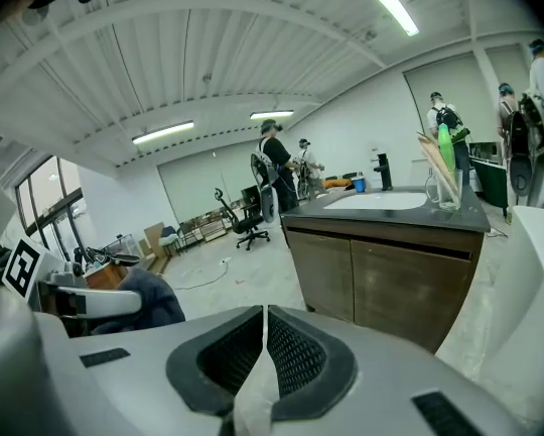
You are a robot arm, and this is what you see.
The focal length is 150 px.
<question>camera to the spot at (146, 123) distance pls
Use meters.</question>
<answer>Roughly 2.00 m.</answer>
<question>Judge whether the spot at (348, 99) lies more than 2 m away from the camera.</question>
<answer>Yes.</answer>
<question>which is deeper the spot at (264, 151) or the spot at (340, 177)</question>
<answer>The spot at (340, 177).</answer>
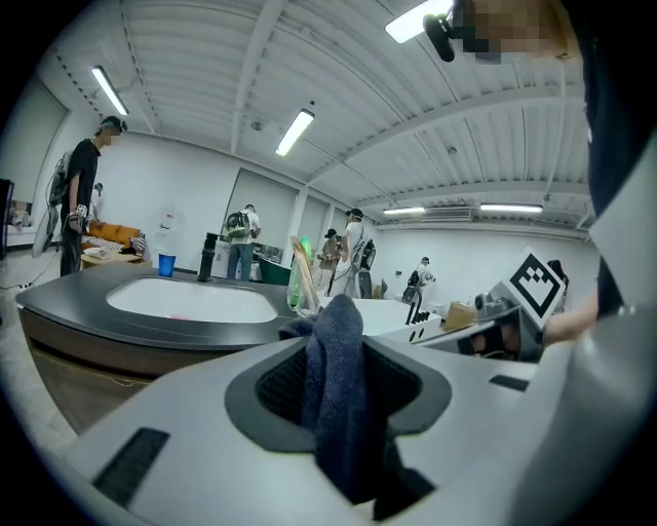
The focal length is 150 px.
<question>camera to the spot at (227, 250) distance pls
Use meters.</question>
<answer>Roughly 2.74 m.</answer>
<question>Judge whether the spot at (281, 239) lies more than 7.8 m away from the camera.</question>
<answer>No.</answer>
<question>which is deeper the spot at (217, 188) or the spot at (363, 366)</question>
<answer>The spot at (217, 188).</answer>
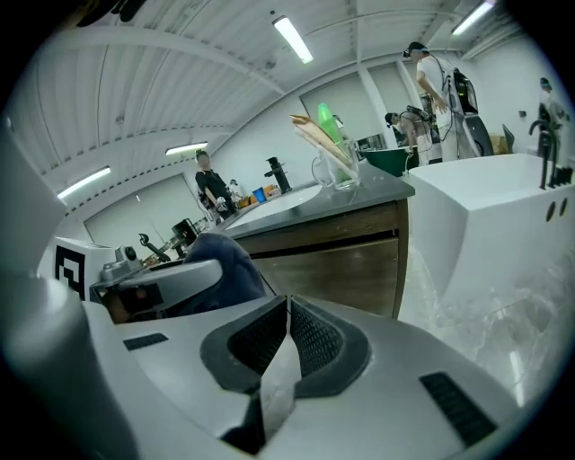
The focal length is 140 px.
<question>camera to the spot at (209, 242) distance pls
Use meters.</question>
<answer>Roughly 0.13 m.</answer>
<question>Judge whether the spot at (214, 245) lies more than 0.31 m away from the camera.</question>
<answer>No.</answer>
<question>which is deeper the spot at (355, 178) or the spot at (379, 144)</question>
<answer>The spot at (379, 144).</answer>
